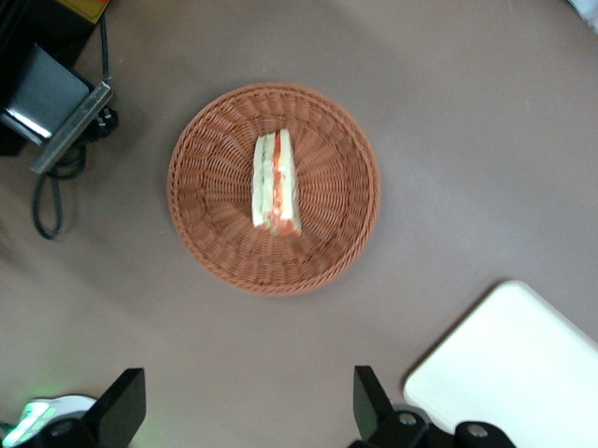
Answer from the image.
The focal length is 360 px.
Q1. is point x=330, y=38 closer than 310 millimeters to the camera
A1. No

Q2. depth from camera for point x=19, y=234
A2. 575 millimeters

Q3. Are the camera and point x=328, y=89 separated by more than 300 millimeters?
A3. Yes

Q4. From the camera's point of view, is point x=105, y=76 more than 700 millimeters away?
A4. No

